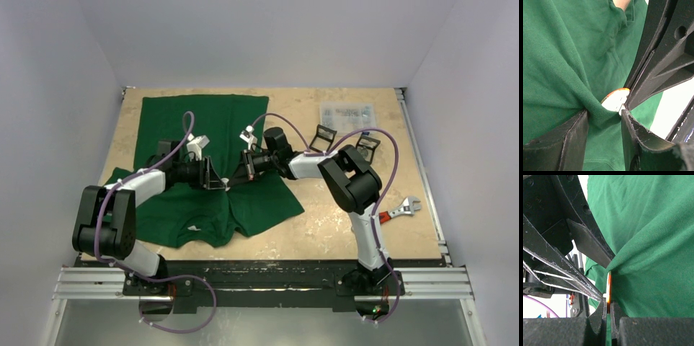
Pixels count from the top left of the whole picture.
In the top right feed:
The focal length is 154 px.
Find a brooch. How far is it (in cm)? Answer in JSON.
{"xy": [616, 100], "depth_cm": 14.2}
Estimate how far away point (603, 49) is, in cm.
20.2
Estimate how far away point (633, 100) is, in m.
0.144
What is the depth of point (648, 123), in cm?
28.8
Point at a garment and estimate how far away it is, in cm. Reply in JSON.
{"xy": [531, 64], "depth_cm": 14.0}
